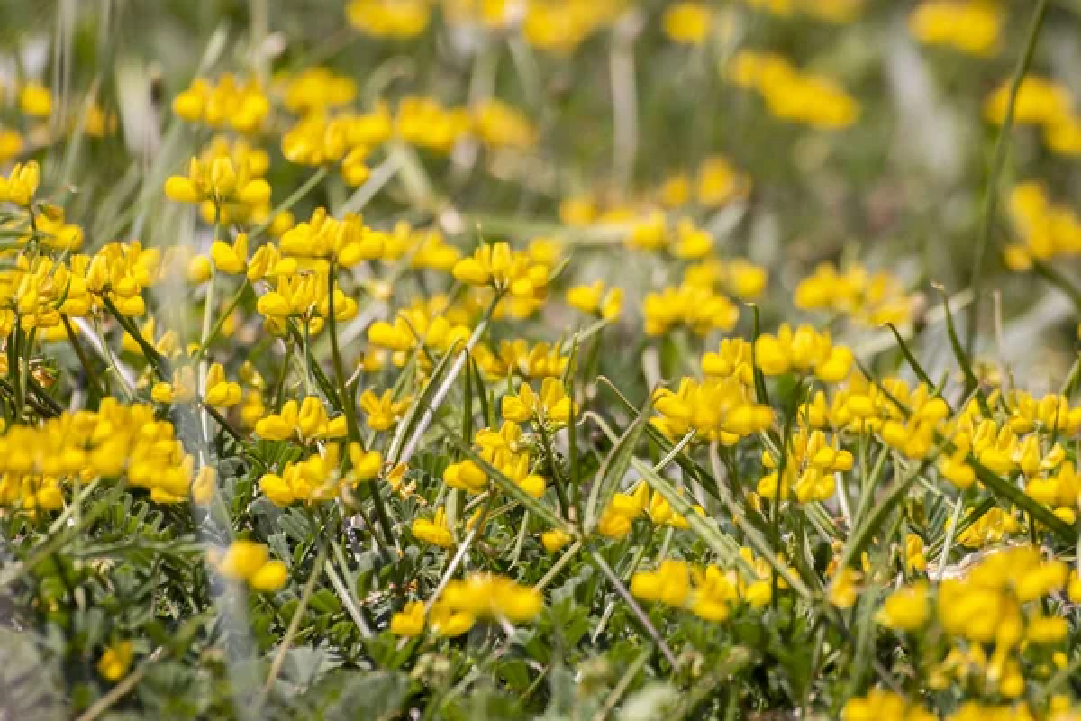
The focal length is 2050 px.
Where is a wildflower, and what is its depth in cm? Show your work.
Position in the image: (218, 184)
Opposite edges: (166, 181), (269, 186)
Size in pixels = sqrt((269 - 166)^2 + (186 - 181)^2) = 103 px
Real size ≈ 2.2 cm
Depth = focal length * real size / size in pixels = 2050 * 2.2 / 103 = 43.8 cm
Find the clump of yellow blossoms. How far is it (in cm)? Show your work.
Position in the image: (469, 606)
Opposite edges: (391, 622), (539, 593)
Size in pixels = sqrt((539 - 391)^2 + (622 - 593)^2) = 151 px
Real size ≈ 2.8 cm
Depth = focal length * real size / size in pixels = 2050 * 2.8 / 151 = 38.0 cm
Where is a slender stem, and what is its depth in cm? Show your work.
Position in the image: (296, 620)
Opposite edges: (263, 694), (325, 545)
Size in pixels = sqrt((325 - 263)^2 + (694 - 545)^2) = 161 px
Real size ≈ 3.0 cm
Depth = focal length * real size / size in pixels = 2050 * 3.0 / 161 = 38.2 cm
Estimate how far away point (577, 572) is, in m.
0.418
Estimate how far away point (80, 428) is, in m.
0.380
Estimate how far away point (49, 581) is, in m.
0.380
